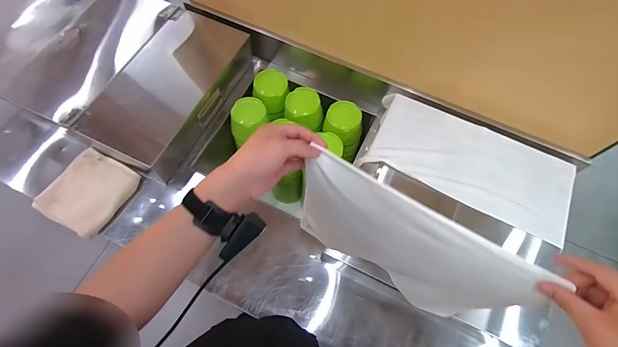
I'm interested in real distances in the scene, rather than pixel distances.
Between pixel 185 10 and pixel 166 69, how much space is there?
0.186m

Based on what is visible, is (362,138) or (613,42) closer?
(613,42)

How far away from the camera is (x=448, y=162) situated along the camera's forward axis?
0.786 meters

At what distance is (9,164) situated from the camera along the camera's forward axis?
3.273ft

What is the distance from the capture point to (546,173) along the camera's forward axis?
2.583 feet

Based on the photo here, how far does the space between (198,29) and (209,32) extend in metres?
0.030

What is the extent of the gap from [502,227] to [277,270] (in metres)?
0.482

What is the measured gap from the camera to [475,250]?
45.2 cm

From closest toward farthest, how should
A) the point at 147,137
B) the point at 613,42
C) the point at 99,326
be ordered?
the point at 99,326 < the point at 613,42 < the point at 147,137

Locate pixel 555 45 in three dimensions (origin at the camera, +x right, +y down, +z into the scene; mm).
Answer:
(491, -257, 695)

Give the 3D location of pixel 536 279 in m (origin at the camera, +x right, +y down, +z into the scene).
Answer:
(0.271, 0.126, 0.413)

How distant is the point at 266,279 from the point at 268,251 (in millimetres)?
61

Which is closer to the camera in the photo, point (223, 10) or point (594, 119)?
point (594, 119)

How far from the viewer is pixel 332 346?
713mm

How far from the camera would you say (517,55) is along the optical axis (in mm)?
746

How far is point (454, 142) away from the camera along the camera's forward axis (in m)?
0.812

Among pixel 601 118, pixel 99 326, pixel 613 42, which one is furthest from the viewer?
pixel 601 118

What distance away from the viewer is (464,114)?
0.871 metres

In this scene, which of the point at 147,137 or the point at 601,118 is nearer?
the point at 601,118

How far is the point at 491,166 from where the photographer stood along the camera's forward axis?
0.786m

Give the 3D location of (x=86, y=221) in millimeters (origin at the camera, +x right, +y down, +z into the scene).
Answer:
(-491, 106, 769)

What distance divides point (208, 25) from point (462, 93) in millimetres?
681

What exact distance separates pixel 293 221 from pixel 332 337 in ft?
0.841
